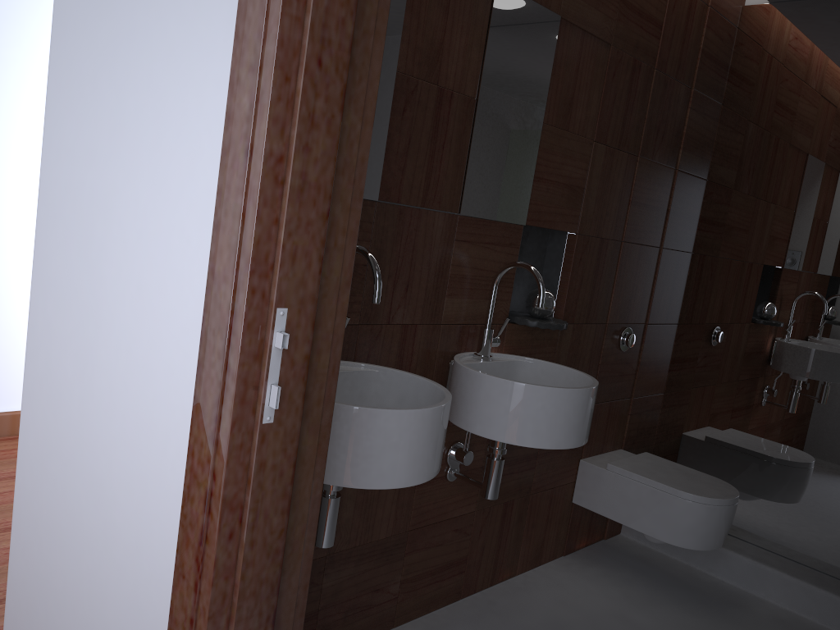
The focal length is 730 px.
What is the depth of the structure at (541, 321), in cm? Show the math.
Endpoints: (508, 316), (566, 326)
True size ~ 19.9 cm
Apparent size = sqrt((566 - 508)**2 + (326 - 316)**2) = 59 px
Distance = focal length * true size / apparent size = 730 * 19.9 / 59 = 246.2 cm
